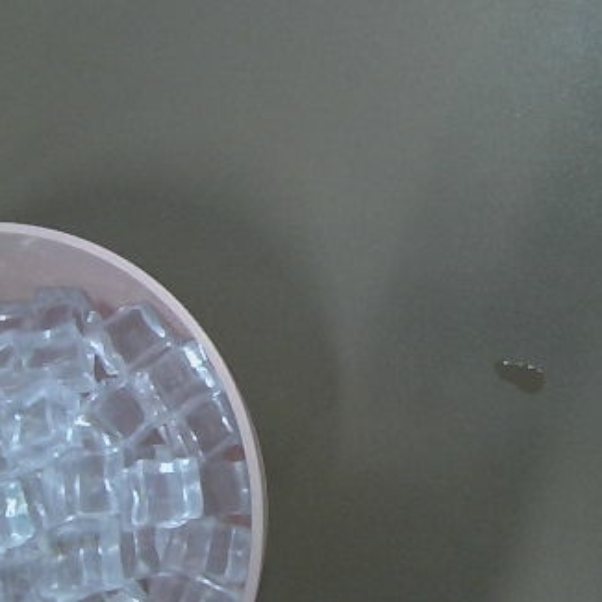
To pick up the ice located at (165, 489), how wide is it across?
1) 5.1 centimeters 2) 2.5 centimeters 3) 3.6 centimeters 4) 7.3 centimeters
-> 2) 2.5 centimeters
Estimate how far from the lens the ice located at (165, 489) is.
1) 30.9 centimeters 2) 66.2 centimeters
-> 1) 30.9 centimeters
